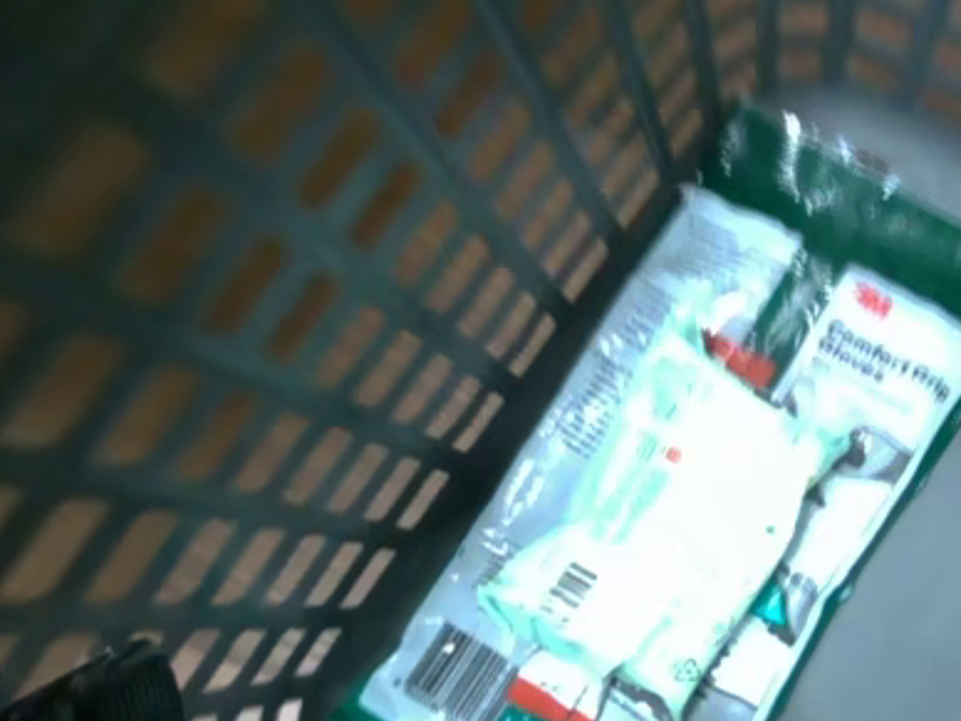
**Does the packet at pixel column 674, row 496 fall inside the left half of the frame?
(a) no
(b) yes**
a

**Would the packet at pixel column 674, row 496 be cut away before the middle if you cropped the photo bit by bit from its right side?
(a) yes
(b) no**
a

